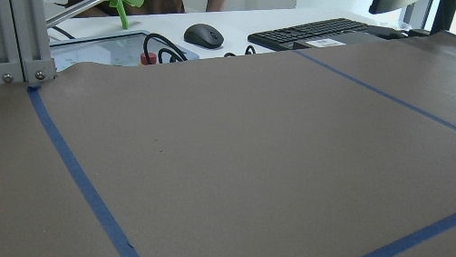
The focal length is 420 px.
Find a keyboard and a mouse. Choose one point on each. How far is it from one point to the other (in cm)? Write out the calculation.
Keyboard: pixel (282, 38), depth ~ 103.6 cm
Mouse: pixel (199, 34), depth ~ 97.9 cm
Offset across the image ~ 19.9 cm
Depth offset = 103.6 - 97.9 = 5.7 cm
Total distance = sqrt(offset across the image**2 + depth offset**2) = sqrt(19.9**2 + 5.7**2) = 20.7 cm
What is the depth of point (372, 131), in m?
0.450
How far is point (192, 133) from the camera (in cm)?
40.7
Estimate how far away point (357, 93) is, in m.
0.540
